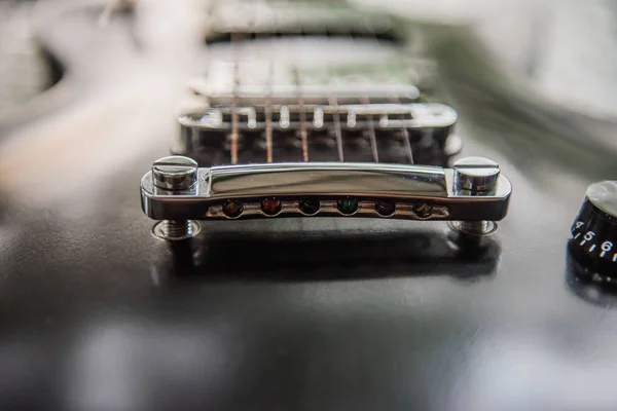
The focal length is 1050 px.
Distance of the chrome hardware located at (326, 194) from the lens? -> 287 millimeters
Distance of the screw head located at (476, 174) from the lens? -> 293 millimeters
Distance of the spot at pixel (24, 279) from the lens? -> 277 millimeters
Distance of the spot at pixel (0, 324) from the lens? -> 261 millimeters
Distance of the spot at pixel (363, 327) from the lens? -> 264 millimeters
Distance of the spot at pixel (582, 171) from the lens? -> 339 millimeters
